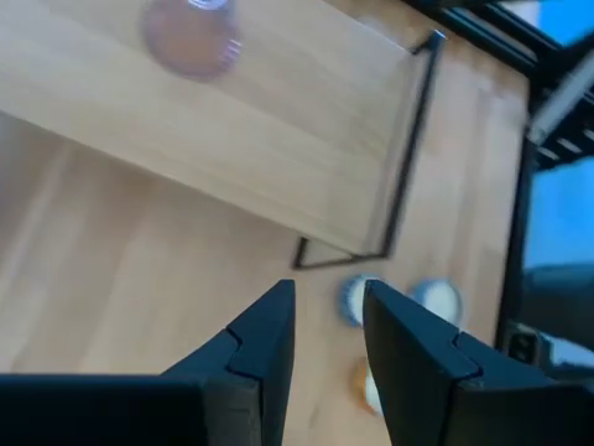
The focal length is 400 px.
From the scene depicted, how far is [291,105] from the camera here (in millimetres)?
312

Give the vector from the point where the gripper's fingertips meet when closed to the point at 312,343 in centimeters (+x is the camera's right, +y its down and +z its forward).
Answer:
(0.8, 11.2, 32.9)

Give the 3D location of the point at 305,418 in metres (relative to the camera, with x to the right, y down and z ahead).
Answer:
(0.008, 0.206, 0.420)

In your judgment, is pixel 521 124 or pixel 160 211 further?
pixel 521 124

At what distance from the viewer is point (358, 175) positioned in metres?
0.322

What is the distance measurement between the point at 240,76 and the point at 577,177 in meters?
2.136

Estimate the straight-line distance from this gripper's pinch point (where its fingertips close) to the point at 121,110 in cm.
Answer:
22.1

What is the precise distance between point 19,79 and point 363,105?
0.246 meters

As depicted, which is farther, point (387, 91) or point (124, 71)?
point (387, 91)

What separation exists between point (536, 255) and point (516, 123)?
132.1 centimetres

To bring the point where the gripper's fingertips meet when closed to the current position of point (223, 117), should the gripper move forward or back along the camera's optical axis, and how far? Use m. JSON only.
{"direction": "forward", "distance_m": 0.180}

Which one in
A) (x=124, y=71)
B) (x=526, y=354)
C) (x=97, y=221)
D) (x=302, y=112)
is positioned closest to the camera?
(x=124, y=71)

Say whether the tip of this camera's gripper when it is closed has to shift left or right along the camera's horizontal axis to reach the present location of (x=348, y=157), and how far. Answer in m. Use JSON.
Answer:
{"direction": "right", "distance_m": 0.032}

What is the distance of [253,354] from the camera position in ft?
0.211

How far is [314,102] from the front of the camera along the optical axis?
1.049 ft

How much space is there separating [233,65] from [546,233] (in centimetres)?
186.6

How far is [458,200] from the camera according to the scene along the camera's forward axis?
549 millimetres

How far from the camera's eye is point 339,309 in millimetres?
457

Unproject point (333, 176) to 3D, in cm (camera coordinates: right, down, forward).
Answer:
(2.8, -3.6, 31.4)

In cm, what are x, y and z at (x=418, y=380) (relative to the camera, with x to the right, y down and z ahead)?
(2.1, 2.8, 7.0)

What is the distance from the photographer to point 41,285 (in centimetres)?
35.4

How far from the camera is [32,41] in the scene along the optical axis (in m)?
0.251

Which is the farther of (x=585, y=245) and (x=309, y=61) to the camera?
(x=585, y=245)

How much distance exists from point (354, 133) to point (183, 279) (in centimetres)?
21.9

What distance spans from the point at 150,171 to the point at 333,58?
177mm

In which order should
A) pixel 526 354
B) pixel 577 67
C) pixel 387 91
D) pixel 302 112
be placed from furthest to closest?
1. pixel 577 67
2. pixel 526 354
3. pixel 387 91
4. pixel 302 112

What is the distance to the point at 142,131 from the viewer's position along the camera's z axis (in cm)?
26.7
